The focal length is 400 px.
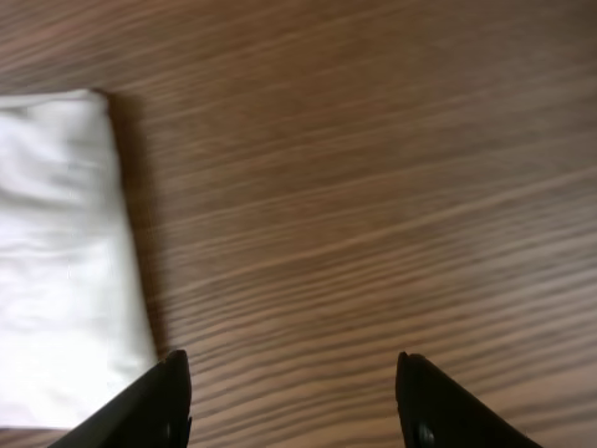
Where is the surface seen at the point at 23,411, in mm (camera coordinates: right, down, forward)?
(-147, 100, 216)

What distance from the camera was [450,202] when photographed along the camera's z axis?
18.8 cm

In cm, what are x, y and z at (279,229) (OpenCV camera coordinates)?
(-0.9, 0.3, 19.2)

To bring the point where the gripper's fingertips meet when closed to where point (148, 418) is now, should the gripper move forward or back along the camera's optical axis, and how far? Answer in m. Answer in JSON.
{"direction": "back", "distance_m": 0.027}

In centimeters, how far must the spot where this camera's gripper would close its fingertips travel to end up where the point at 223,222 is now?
10.9

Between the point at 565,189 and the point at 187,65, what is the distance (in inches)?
7.13

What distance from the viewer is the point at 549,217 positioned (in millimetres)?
190

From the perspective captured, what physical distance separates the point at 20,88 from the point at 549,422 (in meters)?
0.315

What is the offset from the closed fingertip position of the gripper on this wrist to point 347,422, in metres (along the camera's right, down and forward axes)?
(0.026, 0.075, 0.126)

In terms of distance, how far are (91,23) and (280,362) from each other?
0.181 metres

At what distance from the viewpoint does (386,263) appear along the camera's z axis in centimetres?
19.7

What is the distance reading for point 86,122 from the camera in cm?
18.0

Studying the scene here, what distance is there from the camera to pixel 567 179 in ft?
0.608

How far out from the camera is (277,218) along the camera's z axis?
0.627ft

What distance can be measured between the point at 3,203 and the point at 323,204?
151 mm

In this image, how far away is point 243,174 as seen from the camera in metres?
0.186

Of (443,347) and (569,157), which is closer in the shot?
(569,157)

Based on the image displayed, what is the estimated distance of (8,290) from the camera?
20.1 cm

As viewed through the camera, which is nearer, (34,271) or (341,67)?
(341,67)

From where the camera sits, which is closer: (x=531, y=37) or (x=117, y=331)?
(x=531, y=37)

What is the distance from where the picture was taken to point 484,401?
21.7 centimetres

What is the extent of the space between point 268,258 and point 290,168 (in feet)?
0.147

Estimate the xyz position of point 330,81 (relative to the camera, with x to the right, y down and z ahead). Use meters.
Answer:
(0.014, -0.062, 0.175)

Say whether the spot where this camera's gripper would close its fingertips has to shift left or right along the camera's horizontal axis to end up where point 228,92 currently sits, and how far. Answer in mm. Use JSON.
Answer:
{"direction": "left", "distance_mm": 31}

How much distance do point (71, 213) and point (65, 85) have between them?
5.8 cm
